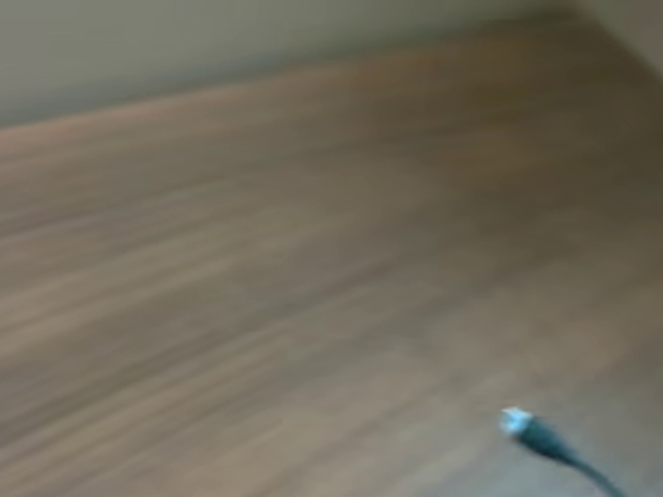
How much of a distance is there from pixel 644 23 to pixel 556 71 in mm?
189

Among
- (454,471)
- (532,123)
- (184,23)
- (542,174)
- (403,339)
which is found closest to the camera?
(454,471)

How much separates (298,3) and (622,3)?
0.501 metres

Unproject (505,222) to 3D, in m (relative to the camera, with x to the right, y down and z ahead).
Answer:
(0.154, -0.022, 0.683)

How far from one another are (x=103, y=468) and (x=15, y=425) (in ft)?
0.174

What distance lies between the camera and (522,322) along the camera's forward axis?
60.7cm

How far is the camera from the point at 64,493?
1.421 feet

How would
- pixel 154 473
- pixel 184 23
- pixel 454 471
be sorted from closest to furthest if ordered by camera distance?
pixel 154 473 → pixel 454 471 → pixel 184 23

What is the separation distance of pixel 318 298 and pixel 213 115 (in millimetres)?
197

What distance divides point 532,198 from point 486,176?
4.7 cm

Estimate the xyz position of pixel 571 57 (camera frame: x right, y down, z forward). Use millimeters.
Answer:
(286, -227, 925)

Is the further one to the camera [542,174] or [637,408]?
[542,174]

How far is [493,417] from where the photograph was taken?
0.536 metres

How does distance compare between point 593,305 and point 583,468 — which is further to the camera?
point 593,305

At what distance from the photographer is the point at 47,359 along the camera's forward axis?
0.486 meters

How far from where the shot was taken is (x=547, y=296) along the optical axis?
0.635 m

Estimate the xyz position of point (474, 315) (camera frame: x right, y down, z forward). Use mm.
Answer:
(110, 52, 598)

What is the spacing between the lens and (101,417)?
468 mm

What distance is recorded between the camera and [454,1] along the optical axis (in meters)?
0.859

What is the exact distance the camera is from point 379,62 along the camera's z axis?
0.797m

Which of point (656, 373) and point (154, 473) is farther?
point (656, 373)

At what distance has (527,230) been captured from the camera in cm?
68.7

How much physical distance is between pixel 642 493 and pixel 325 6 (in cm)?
50.2
